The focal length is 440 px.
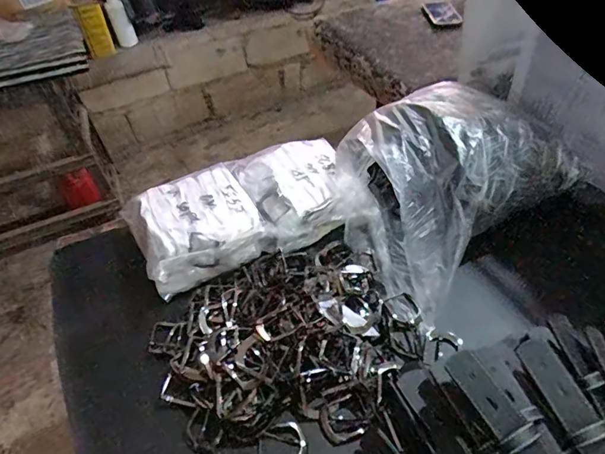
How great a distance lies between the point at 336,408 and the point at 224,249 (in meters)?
0.249

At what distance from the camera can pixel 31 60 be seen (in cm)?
132.5

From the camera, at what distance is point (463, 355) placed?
42.5 centimetres

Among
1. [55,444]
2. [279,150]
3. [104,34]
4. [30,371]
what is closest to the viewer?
[279,150]

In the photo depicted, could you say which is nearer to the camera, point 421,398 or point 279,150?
point 421,398

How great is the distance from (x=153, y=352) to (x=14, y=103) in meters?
1.303

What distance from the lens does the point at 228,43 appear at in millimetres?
2166

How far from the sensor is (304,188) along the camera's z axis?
25.63 inches

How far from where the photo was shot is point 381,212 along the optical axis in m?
0.686

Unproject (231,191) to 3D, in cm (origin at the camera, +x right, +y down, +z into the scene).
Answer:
(-10.7, -5.3, 65.2)

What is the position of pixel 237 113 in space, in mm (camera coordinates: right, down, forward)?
(-378, -663, 2537)

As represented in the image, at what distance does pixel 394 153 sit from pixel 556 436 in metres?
0.358

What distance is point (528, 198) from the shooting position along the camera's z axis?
0.635 meters

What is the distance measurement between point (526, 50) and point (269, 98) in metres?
1.996

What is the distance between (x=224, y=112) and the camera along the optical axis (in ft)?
8.211

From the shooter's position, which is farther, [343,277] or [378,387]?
[343,277]

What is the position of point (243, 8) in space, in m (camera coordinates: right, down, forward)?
(-0.286, -1.053, 2.095)

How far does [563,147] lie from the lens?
63.4 centimetres

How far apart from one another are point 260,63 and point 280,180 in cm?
182.1

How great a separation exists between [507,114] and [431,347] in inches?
13.49

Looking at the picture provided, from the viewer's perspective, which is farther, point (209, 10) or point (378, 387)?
point (209, 10)

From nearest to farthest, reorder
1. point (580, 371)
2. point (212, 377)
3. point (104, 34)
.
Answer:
point (580, 371) → point (212, 377) → point (104, 34)

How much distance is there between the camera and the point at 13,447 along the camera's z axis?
48.67 inches
